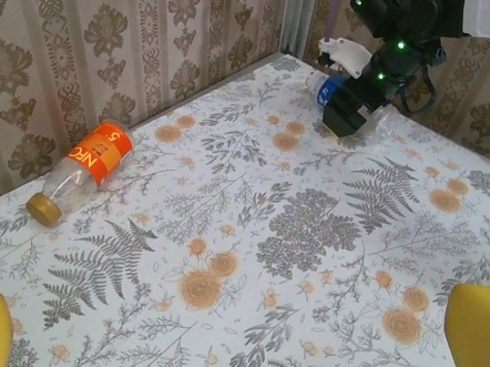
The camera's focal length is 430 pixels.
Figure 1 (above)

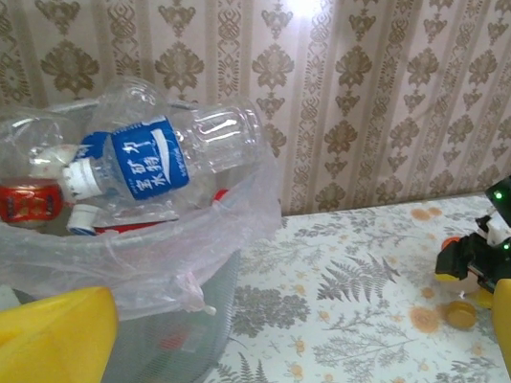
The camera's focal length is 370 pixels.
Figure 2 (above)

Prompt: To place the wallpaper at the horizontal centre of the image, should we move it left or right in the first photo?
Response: right

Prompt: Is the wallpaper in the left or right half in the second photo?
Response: right

